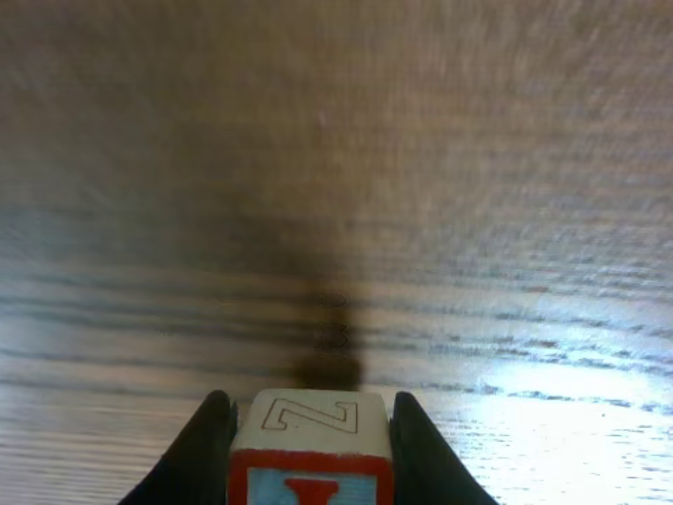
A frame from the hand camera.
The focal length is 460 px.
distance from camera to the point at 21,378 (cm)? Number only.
11.9
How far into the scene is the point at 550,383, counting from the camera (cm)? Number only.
11.6
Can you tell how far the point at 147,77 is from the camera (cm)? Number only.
10.0
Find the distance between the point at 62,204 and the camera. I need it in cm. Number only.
10.7
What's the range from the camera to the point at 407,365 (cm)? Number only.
11.5
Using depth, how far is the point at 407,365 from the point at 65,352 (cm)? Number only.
9.0
